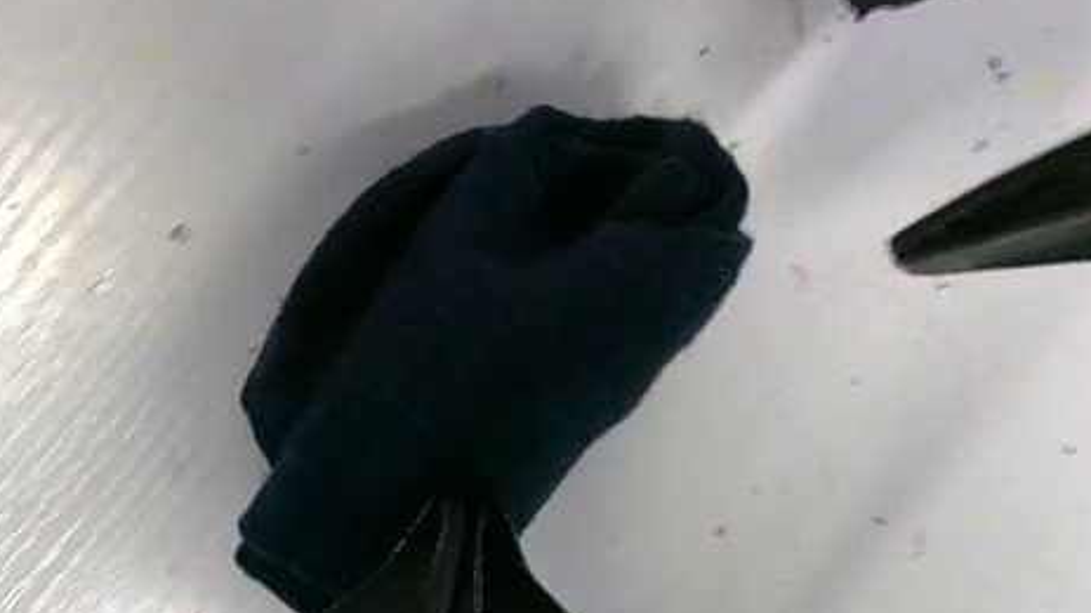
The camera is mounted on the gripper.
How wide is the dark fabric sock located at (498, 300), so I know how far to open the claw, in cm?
5.3 cm
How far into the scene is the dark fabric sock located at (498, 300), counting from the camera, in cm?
13.5 cm
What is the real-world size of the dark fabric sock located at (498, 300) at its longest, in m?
0.098 m
